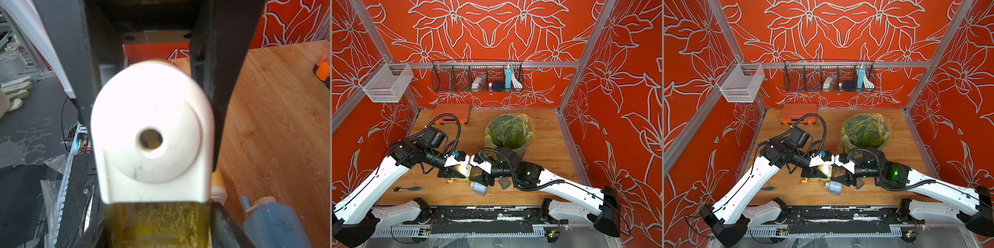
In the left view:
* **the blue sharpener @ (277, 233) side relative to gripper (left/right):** right
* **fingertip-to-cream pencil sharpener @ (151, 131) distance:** 0.06 metres
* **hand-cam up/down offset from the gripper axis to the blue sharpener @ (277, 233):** 0.15 metres down
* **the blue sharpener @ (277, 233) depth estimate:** 0.23 metres
